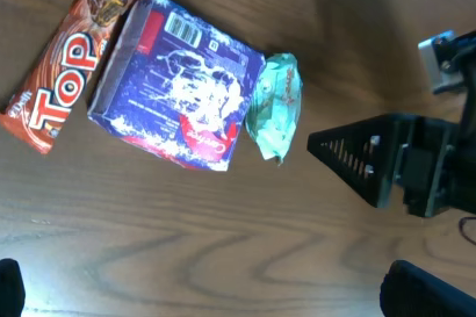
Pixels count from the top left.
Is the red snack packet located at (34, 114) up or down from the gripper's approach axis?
down

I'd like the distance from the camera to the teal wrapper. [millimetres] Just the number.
382

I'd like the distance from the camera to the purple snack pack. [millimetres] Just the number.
316

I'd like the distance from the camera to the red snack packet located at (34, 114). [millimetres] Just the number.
301

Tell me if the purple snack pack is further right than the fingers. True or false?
false

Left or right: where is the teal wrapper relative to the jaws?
right

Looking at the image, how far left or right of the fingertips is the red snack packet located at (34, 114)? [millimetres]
left 134

